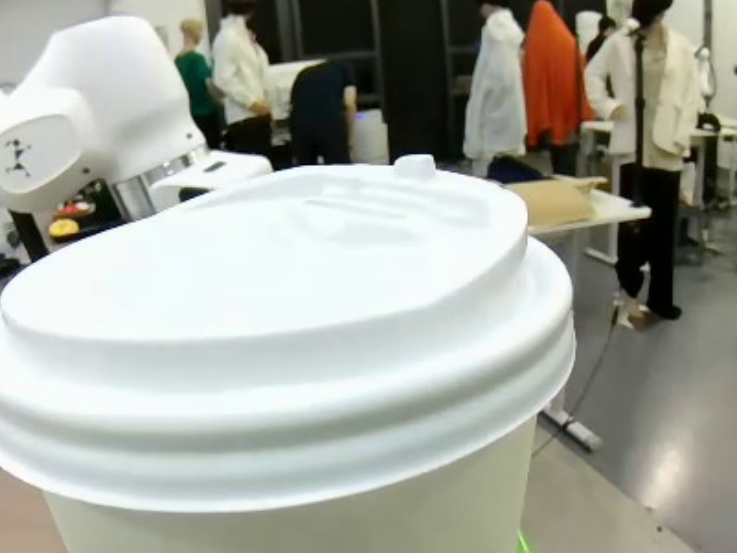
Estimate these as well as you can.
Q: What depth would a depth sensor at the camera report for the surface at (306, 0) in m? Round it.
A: approx. 6.1 m
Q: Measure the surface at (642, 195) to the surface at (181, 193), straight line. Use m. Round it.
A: approx. 3.1 m
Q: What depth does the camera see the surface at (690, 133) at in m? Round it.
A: approx. 3.0 m
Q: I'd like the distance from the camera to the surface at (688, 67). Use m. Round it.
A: approx. 2.9 m
